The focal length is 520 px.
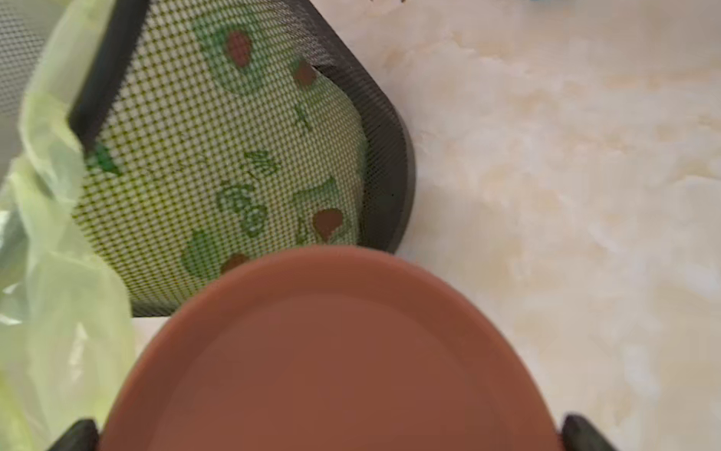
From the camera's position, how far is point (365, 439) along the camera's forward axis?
0.282ft

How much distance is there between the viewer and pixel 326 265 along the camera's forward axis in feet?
0.30

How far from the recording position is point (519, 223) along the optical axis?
1.117 feet

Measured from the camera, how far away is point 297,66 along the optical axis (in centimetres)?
24.3

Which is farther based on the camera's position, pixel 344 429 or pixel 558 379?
pixel 558 379

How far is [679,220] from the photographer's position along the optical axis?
30.1cm

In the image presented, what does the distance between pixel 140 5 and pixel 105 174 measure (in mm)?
51

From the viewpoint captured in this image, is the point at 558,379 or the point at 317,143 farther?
the point at 558,379

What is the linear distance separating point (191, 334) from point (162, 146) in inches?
4.07

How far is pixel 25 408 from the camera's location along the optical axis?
0.16 m

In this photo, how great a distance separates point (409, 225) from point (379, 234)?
0.087 feet

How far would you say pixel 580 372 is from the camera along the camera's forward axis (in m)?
0.31

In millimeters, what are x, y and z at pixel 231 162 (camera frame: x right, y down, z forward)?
(-54, -25, 208)

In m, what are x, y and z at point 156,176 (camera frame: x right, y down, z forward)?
(-0.073, -0.017, 0.176)

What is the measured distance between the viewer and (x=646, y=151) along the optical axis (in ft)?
1.03

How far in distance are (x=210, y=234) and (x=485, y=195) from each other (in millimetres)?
202

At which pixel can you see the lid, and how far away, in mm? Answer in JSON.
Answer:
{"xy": [331, 439], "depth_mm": 86}

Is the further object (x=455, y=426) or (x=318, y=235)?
(x=318, y=235)
